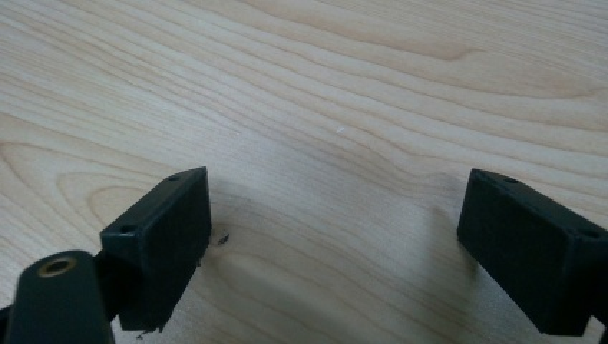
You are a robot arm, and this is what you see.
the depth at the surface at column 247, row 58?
About 0.138 m
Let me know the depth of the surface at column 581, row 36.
About 0.142 m
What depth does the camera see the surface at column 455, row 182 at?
About 0.111 m
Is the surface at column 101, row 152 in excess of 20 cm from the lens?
No
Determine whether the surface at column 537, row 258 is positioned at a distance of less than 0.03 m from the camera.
No
